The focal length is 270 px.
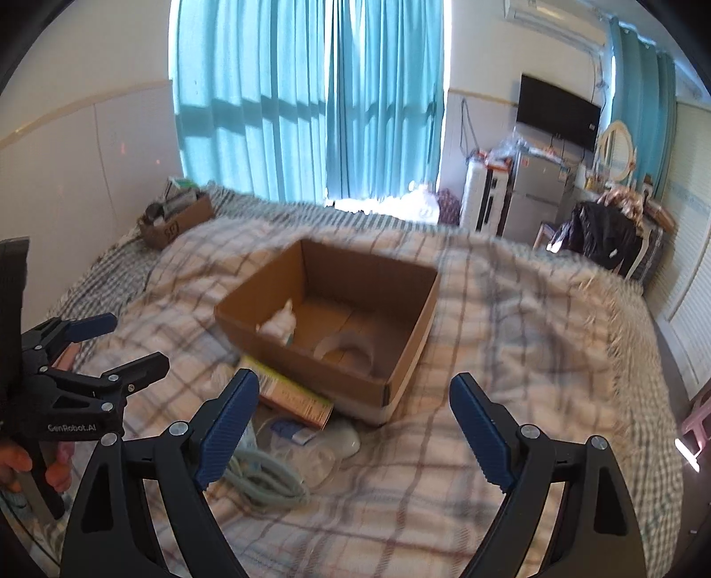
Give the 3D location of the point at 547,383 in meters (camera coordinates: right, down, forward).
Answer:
(0.220, 0.096, 0.247)

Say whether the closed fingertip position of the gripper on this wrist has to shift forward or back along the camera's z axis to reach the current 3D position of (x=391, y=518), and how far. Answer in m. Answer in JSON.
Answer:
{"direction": "forward", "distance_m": 0.025}

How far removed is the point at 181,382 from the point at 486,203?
6.329ft

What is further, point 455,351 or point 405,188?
point 405,188

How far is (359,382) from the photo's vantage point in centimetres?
23.0

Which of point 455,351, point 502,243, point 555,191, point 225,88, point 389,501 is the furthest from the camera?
point 555,191

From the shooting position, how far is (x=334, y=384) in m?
0.25

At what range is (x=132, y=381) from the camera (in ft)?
0.40

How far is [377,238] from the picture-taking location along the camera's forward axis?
57.4 centimetres

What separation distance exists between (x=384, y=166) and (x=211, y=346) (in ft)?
7.45

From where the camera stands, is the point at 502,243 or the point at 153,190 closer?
the point at 502,243

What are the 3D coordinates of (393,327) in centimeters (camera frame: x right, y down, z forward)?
(5.8, 4.3, 40.9)

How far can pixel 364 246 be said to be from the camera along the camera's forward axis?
1.836 feet

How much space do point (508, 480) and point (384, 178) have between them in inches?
97.94

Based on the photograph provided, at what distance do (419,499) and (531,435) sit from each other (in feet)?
0.51

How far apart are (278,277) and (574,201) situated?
2.27 m

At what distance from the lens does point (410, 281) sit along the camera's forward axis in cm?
36.7

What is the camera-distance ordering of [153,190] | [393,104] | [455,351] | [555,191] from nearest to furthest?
[455,351]
[153,190]
[555,191]
[393,104]

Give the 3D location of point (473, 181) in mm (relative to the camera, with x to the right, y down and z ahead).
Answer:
(802, -792, 1610)

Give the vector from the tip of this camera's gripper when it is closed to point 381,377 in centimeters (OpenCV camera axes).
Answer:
(3.2, 6.4, 21.1)

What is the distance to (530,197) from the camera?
1.53m

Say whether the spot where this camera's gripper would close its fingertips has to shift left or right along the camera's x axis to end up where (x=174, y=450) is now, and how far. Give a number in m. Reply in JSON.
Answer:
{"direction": "left", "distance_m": 0.053}

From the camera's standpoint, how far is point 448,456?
0.687ft

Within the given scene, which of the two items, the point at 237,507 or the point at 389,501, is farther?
the point at 237,507

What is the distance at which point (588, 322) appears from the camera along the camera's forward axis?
29.2 centimetres

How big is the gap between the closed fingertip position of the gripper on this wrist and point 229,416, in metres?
0.07

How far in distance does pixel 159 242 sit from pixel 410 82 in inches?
84.85
